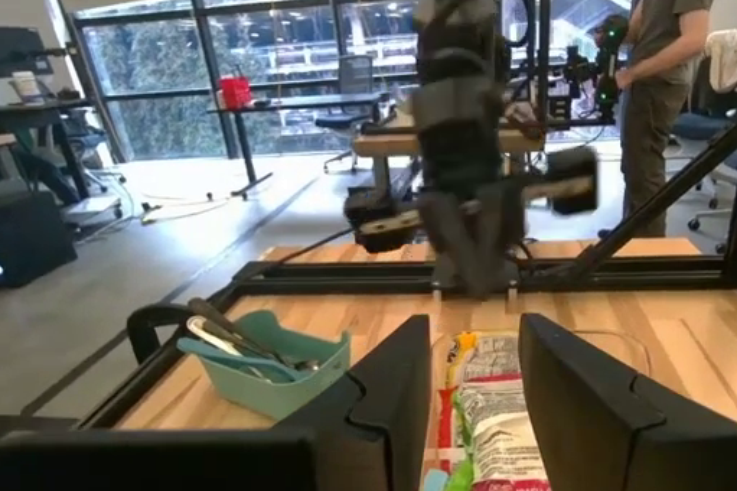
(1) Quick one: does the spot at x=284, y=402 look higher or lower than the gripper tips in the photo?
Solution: lower
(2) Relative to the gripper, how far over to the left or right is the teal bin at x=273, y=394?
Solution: left: 6.5 inches
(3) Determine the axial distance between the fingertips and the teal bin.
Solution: 10.5 inches
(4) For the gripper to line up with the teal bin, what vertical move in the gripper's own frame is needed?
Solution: down: 8.5 inches
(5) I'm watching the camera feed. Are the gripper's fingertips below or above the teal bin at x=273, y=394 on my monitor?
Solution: above
